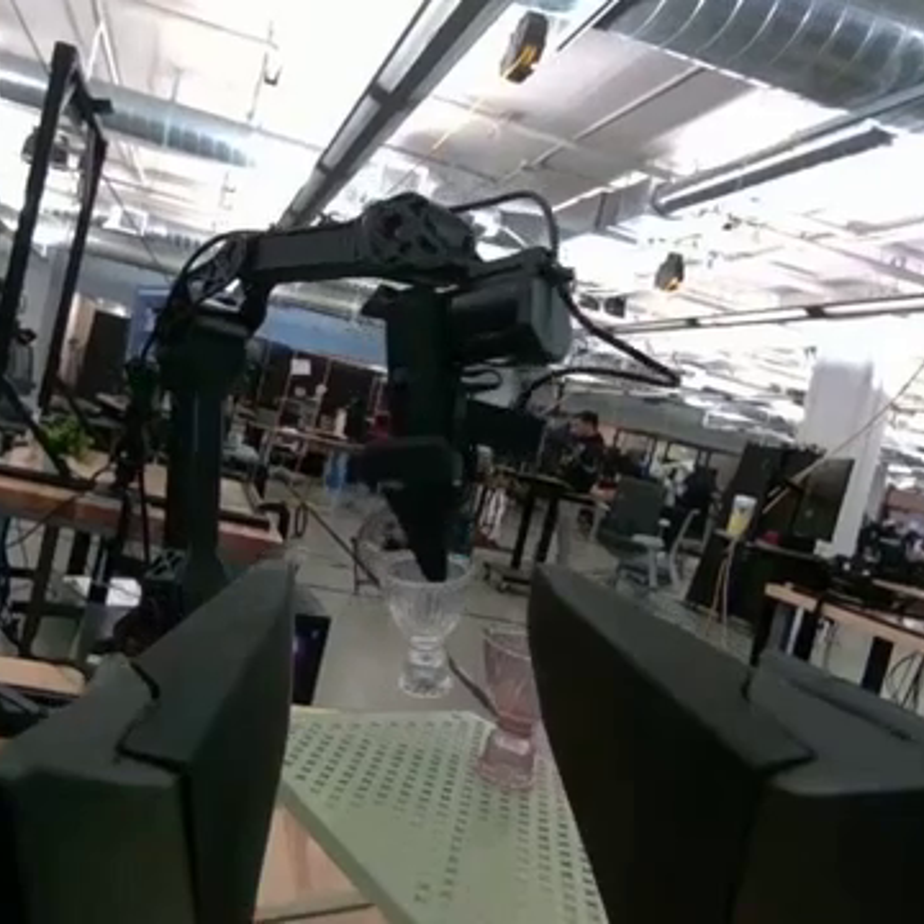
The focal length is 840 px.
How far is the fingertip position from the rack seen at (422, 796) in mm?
404 millimeters

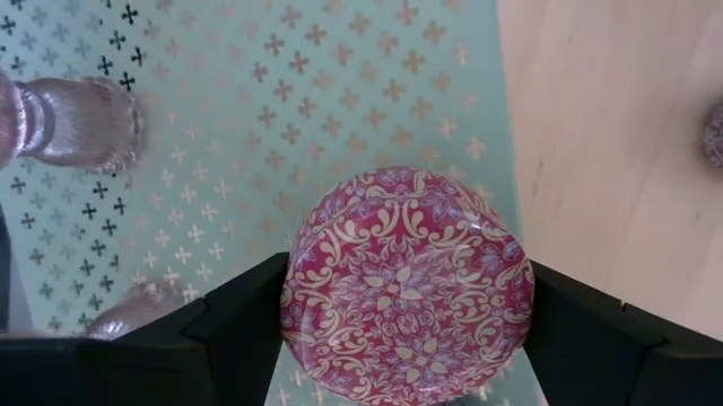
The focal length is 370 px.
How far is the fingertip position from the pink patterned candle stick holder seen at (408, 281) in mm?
28 millimeters

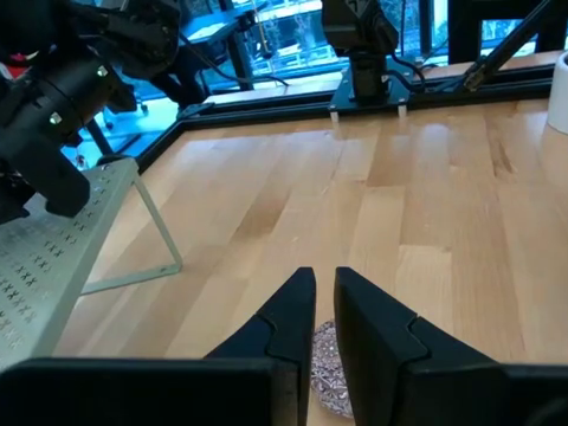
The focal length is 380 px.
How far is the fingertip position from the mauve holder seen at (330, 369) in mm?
196 millimeters

